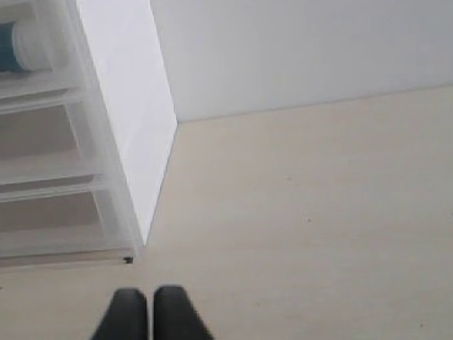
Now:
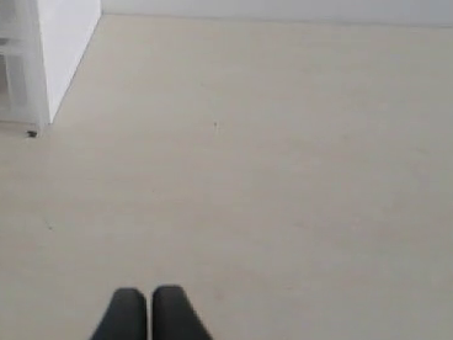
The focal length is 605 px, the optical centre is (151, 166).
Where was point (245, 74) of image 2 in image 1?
[331, 160]
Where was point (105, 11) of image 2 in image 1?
[180, 120]
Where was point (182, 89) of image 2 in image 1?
[269, 187]
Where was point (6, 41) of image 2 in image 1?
[91, 177]
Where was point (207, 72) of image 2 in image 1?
[291, 164]
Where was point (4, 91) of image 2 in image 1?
[96, 224]
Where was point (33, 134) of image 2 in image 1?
[130, 260]
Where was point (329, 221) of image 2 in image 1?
out of view
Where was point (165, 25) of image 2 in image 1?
[241, 123]
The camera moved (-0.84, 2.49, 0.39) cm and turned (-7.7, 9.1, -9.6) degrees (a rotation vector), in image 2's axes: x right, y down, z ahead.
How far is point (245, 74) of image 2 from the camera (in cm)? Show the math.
Match in image 1: (331, 160)
Lens distortion: small
Corrected for the turn = (331, 160) rotated by (7.7, -9.1, 9.6) degrees = (237, 101)
Parallax in y = 101 - 74 = 27 px
Pixels from centre = 101 - 166 = -65 px
Depth = (focal length * move down - pixels from centre * move ahead) / parallax = (605 * 2.49 - (-65) * 0.39) / 27 = (1506.45 - (-25.35)) / 27 = 1531.8 / 27 = 56.7 cm
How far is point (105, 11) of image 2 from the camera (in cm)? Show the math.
Match in image 1: (180, 120)
Lens distortion: small
Corrected for the turn = (180, 120) rotated by (7.7, -9.1, 9.6) degrees = (98, 34)
Parallax in y = 34 - 11 = 23 px
Pixels from centre = 34 - 166 = -132 px
Depth = (focal length * move down - pixels from centre * move ahead) / parallax = (605 * 2.49 - (-132) * 0.39) / 23 = (1506.45 - (-51.48)) / 23 = 1557.93 / 23 = 67.7 cm
